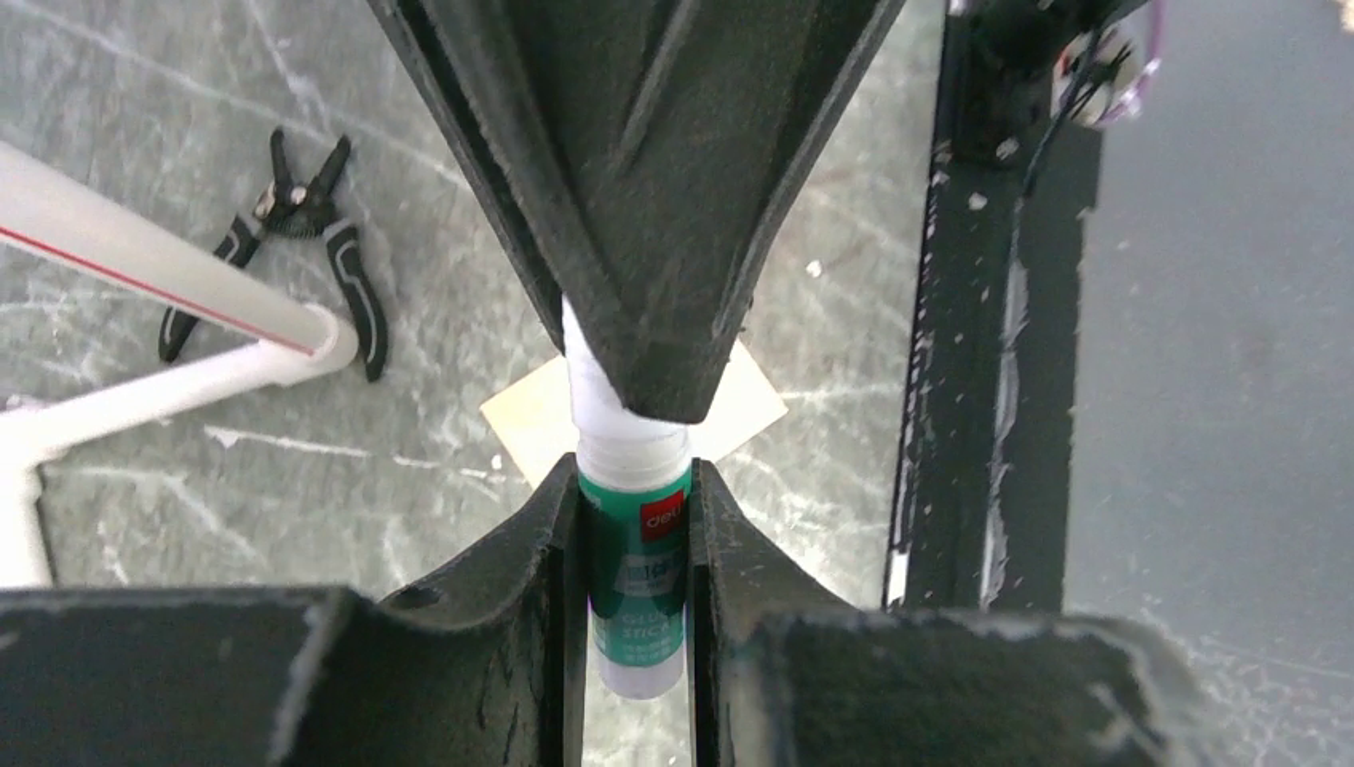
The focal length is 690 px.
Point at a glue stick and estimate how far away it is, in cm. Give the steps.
Position in the image: (633, 448)
Endpoints: (586, 502), (689, 492)
Size in the image = √((689 − 586)² + (502 − 492)²) = 103 px
Physical size ≈ 1.7 cm
Distance from the camera = focal length × physical size ÷ size in the image = 690 × 1.7 ÷ 103 = 11.4 cm
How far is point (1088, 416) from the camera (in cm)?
47.1
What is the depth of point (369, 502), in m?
0.42
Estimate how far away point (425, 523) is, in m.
0.42
